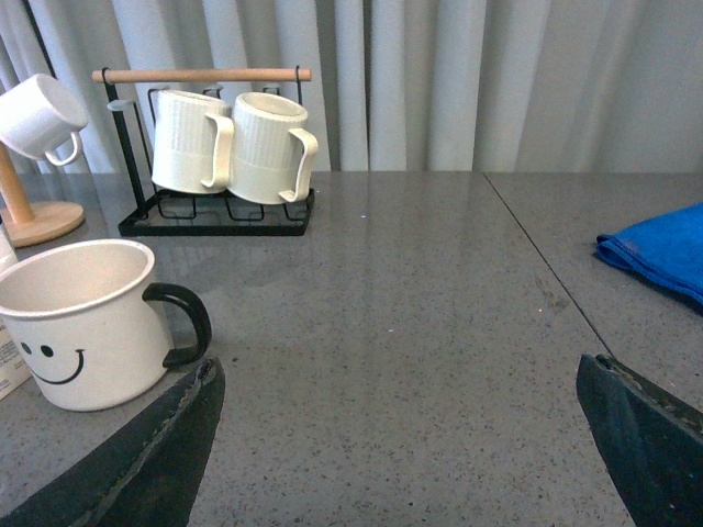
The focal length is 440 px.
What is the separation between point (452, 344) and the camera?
34.9 centimetres

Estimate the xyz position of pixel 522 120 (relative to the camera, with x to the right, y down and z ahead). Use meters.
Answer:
(0.279, -0.243, 0.712)

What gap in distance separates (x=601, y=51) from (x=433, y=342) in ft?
1.958

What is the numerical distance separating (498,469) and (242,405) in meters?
0.167

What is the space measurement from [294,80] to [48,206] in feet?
1.265

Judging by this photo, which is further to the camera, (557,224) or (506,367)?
(557,224)

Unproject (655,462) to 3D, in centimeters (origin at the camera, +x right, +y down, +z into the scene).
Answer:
(5.4, 3.5, 7.7)

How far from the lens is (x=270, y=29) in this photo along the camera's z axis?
0.658m

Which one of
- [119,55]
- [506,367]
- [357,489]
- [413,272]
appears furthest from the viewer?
[119,55]

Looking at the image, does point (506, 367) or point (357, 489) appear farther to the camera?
point (506, 367)

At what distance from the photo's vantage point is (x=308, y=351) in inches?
13.50

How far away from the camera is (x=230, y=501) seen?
0.237 m

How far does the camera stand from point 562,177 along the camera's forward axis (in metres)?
0.708

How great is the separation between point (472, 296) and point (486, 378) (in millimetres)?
107

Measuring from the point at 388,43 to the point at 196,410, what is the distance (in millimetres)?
665

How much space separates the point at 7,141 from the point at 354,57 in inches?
18.06

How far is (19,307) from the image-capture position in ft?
0.915

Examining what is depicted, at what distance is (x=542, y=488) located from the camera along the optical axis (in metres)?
0.241

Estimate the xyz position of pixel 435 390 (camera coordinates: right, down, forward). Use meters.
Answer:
(0.058, 0.085, 0.305)

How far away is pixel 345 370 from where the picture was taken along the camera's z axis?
1.063 ft

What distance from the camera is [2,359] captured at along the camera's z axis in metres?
0.301

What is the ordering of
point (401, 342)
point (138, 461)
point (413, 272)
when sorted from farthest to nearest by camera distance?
point (413, 272) → point (401, 342) → point (138, 461)

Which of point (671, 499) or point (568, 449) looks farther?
point (568, 449)
